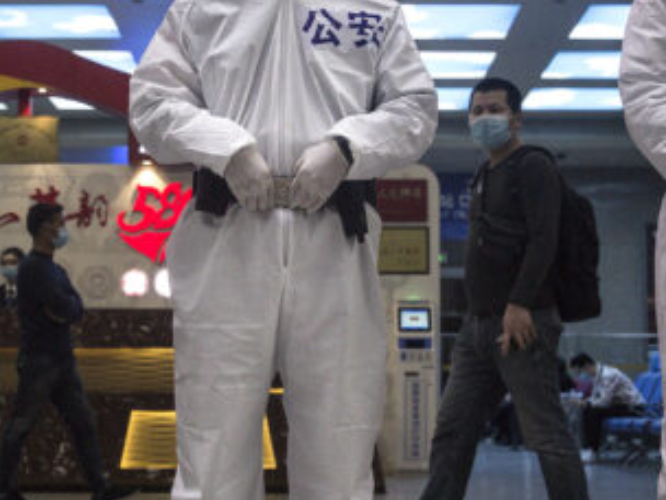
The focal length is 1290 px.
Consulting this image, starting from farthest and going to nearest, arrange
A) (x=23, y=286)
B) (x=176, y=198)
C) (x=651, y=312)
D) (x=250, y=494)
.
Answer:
(x=651, y=312)
(x=176, y=198)
(x=23, y=286)
(x=250, y=494)

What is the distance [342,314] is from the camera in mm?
2750

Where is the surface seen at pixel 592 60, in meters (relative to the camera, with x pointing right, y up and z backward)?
(3.51, 2.57, -17.44)

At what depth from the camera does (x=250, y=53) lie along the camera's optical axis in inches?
114

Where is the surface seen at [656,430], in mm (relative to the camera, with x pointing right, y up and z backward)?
(3066, -1710, -12462)

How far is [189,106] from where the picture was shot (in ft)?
9.24

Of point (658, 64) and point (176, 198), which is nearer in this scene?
point (658, 64)

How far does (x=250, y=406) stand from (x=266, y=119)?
64 cm

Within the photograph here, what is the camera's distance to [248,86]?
9.53ft

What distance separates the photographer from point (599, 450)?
46.8 ft

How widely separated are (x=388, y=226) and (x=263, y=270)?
33.3 ft

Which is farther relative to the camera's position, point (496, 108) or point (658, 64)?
point (496, 108)

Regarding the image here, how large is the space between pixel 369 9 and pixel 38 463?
6.18 meters

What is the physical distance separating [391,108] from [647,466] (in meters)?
10.6

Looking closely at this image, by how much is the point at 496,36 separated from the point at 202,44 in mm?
13528

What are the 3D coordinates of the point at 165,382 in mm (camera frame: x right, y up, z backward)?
(-1138, -897, -8773)

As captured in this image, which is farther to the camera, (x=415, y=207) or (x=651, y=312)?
(x=651, y=312)

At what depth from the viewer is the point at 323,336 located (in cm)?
273

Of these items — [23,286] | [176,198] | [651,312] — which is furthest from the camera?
[651,312]

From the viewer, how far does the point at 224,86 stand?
2894mm

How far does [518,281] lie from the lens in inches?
191

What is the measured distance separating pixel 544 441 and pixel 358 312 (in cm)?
231

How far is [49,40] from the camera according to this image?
16491 millimetres
